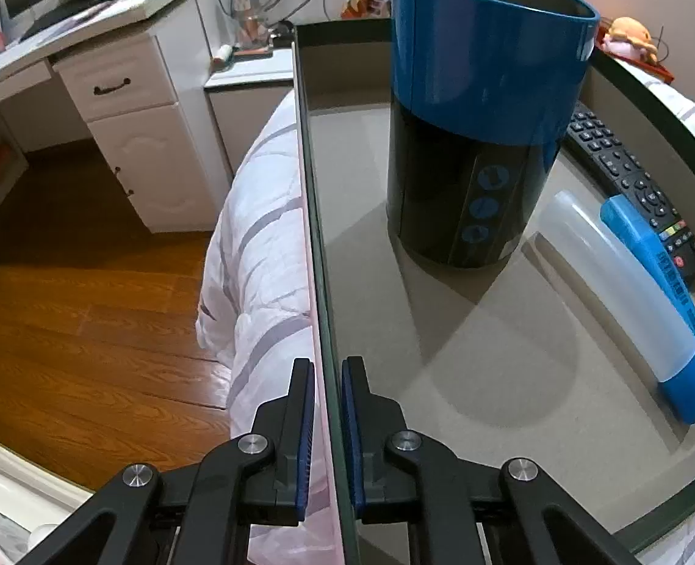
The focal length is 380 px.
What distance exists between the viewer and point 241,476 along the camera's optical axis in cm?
6.8

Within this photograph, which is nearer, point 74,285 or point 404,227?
point 404,227

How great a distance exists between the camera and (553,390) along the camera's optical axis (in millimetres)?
128

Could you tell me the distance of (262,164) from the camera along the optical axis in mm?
210

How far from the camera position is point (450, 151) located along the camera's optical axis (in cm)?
10.6

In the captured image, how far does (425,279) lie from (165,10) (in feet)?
2.88

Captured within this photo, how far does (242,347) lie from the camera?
16.6 centimetres

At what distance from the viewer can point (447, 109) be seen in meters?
0.10

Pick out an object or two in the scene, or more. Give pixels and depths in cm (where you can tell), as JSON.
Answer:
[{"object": "shallow box", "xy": [317, 213]}, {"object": "black remote", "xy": [631, 182], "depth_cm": 17.2}, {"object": "blue cap", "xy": [693, 389]}, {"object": "blue marker", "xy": [656, 262]}]

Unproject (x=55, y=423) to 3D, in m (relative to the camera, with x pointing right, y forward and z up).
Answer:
(-0.800, 0.759, -0.403)

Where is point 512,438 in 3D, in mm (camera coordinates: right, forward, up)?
(61, 120, -57)

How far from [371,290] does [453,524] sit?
110 millimetres

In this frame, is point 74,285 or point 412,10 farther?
point 74,285

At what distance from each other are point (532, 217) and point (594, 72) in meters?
0.16

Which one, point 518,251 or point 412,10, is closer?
point 412,10

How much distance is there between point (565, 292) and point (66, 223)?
1599mm

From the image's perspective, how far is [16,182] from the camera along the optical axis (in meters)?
1.40

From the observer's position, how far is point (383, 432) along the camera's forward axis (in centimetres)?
8.4
